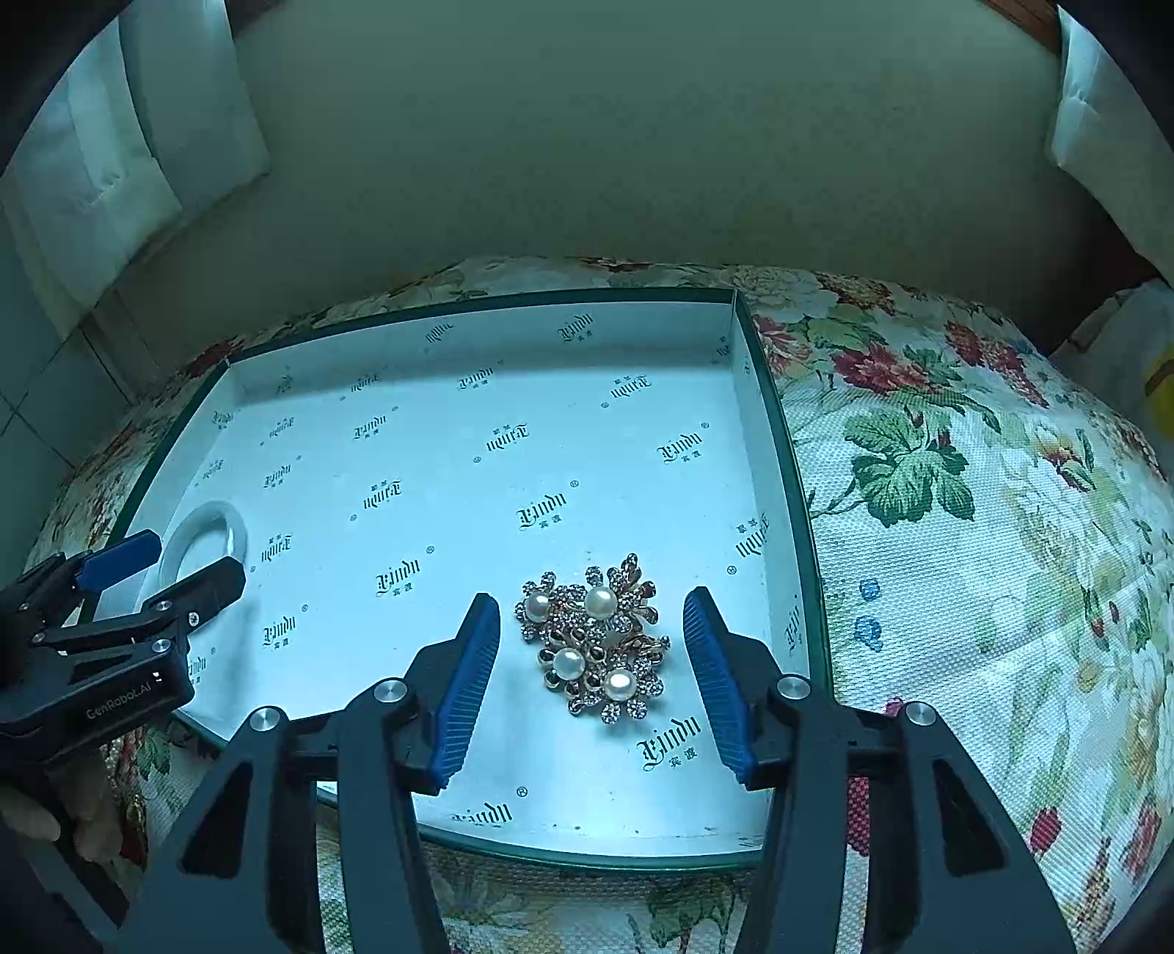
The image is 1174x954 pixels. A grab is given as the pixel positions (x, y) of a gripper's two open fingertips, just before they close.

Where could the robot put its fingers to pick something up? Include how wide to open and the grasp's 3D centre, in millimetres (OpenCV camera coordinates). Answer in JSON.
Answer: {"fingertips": [[517, 677], [680, 594]], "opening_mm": 56, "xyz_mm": [3, 44, 130]}

